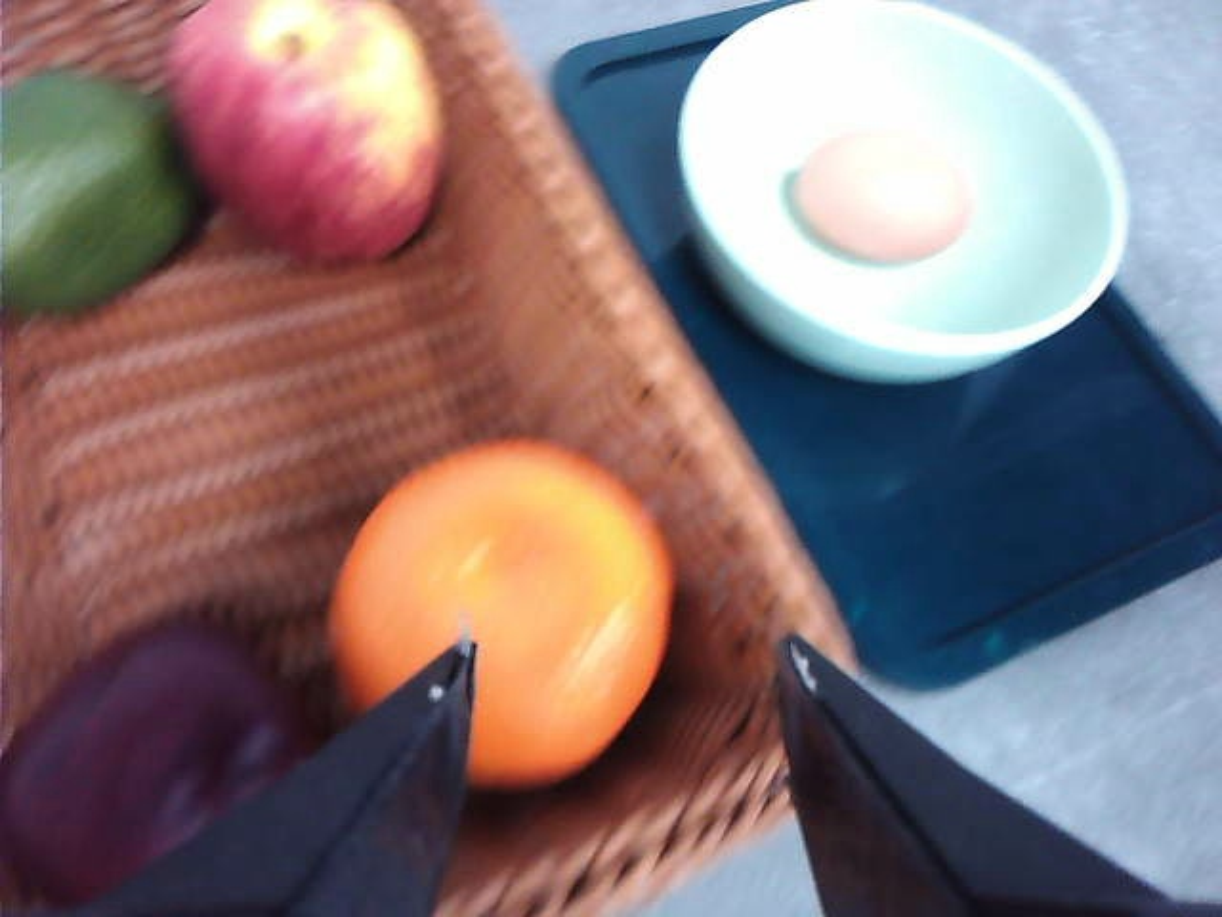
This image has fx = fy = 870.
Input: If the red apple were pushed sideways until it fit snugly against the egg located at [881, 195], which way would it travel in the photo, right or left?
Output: right
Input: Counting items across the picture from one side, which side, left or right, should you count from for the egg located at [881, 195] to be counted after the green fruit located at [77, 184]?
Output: left
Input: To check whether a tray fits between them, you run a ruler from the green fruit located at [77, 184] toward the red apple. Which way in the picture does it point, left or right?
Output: right
